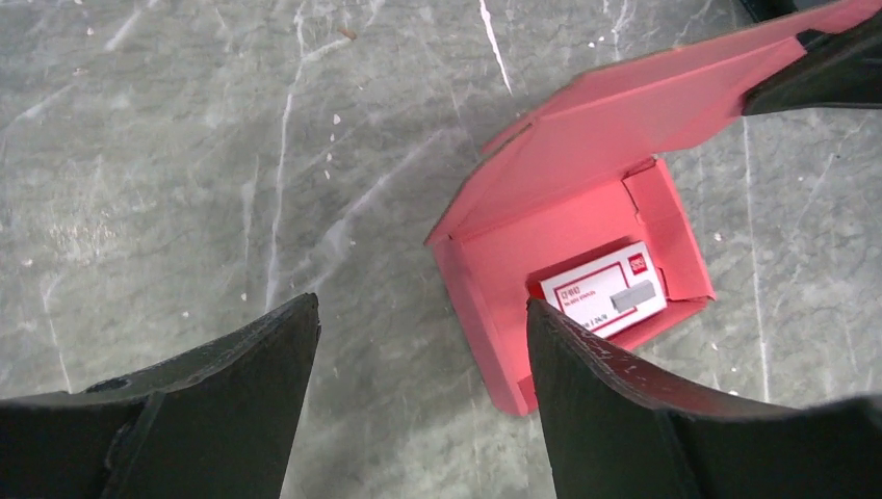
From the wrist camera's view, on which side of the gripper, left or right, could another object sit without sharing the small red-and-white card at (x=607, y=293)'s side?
left
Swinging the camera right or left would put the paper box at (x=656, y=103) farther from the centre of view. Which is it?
left
